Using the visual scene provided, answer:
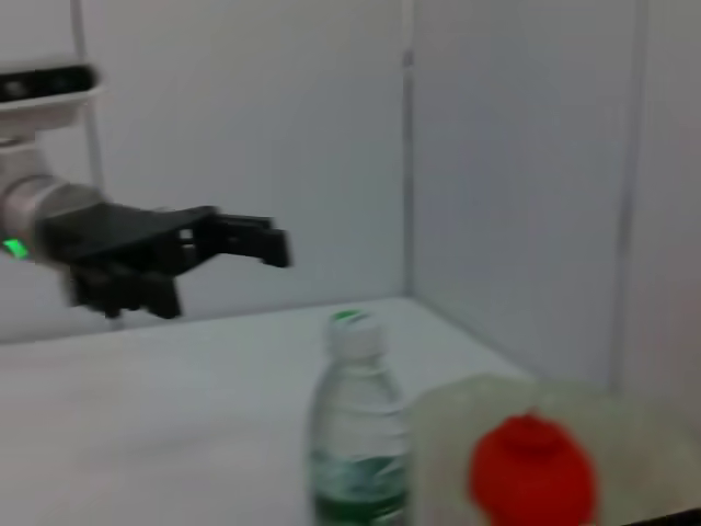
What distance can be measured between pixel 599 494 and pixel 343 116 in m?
0.560

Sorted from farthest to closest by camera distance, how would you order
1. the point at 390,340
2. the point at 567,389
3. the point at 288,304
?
the point at 288,304, the point at 390,340, the point at 567,389

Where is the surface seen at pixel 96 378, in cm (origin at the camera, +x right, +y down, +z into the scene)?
(-27.1, 11.8, 69.5)

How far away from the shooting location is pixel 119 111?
77.1cm

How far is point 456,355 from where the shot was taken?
0.763 meters

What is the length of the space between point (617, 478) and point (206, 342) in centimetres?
47.9

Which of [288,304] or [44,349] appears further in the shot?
[288,304]

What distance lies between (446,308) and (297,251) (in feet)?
0.704

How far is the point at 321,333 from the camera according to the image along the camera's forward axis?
823 millimetres

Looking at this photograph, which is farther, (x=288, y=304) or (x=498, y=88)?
(x=288, y=304)

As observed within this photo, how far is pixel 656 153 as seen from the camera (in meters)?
0.530

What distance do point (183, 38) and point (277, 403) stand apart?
43.7 cm

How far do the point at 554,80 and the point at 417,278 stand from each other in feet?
1.264

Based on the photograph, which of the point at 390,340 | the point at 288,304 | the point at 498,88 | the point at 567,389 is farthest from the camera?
the point at 288,304

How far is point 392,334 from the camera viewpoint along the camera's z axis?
823 millimetres

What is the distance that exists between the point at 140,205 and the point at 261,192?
149mm

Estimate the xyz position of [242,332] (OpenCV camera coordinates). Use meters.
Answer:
(-0.144, 0.085, 0.825)

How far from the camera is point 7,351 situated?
76.2 centimetres

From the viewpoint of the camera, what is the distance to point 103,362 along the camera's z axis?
0.736 meters

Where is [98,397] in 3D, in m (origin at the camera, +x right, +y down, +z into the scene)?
(-0.254, 0.130, 0.654)

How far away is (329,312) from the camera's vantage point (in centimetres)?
89.7

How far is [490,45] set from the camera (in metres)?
0.722
